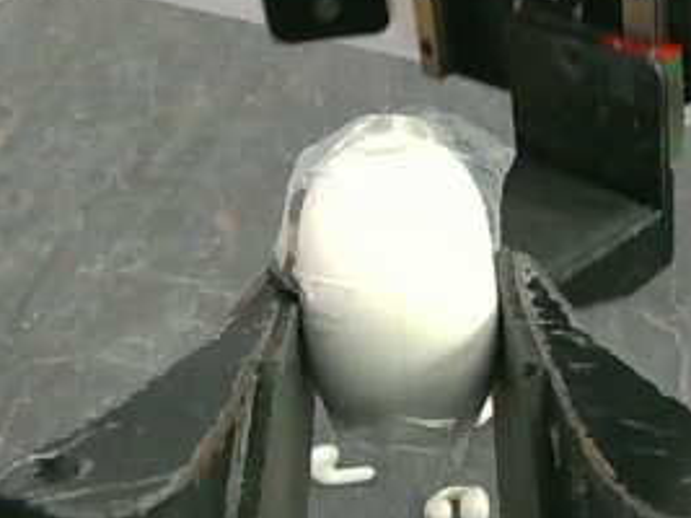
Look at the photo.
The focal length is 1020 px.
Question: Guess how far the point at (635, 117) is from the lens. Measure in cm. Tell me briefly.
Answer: Roughly 23.8 centimeters.

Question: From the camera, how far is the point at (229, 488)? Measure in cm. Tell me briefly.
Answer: The camera is 7.7 centimeters from the point at (229, 488).

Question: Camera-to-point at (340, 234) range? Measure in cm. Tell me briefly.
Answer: The point at (340, 234) sits about 12.1 centimeters away.

